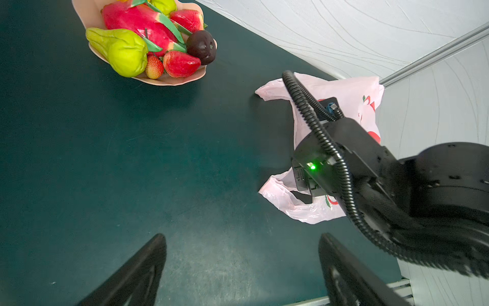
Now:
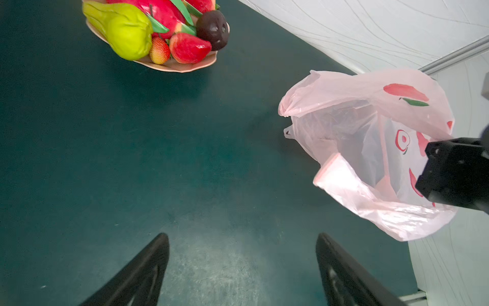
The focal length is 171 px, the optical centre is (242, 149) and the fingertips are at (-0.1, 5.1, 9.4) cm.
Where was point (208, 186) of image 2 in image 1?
[201, 187]
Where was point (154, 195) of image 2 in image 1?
[152, 197]
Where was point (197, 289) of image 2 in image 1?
[193, 282]
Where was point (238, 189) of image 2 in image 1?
[229, 189]
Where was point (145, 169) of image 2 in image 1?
[143, 174]
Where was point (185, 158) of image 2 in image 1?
[180, 163]
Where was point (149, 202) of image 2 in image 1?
[147, 203]
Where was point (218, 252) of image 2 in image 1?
[212, 248]
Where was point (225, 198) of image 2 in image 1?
[218, 197]
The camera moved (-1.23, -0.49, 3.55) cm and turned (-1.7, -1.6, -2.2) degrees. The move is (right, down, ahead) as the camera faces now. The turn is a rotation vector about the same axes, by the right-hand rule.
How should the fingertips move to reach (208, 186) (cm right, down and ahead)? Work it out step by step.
Match in image 1: (201, 187)
Lens distortion: small
With the camera's turn undone = (201, 187) rotated by (1.7, 1.6, 2.2) degrees = (205, 180)
Disparity in y = 180 - 186 = -6 px, too small to triangulate
Depth ~ 33.4 cm
Right of the camera ~ -6.7 cm
Down from the camera ~ 6.7 cm
Offset = (right, down, depth) - fingertips = (-6.7, 6.7, 33.4) - (-0.1, 5.1, 9.4) = (-6.6, 1.6, 24.0) cm
Would closing now pinch that exact spot? no
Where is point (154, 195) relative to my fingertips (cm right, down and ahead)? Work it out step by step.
Match in image 1: (152, 197)
Lens distortion: small
With the camera's turn undone = (152, 197) rotated by (1.7, 1.6, 2.2) degrees = (157, 188)
Disparity in y = 188 - 195 = -7 px, too small to triangulate
Depth ~ 29.1 cm
Right of the camera ~ -15.0 cm
Down from the camera ~ 7.4 cm
Offset = (right, down, depth) - fingertips = (-15.0, 7.4, 29.1) - (-0.1, 5.1, 9.4) = (-14.9, 2.3, 19.7) cm
Would closing now pinch that exact spot? no
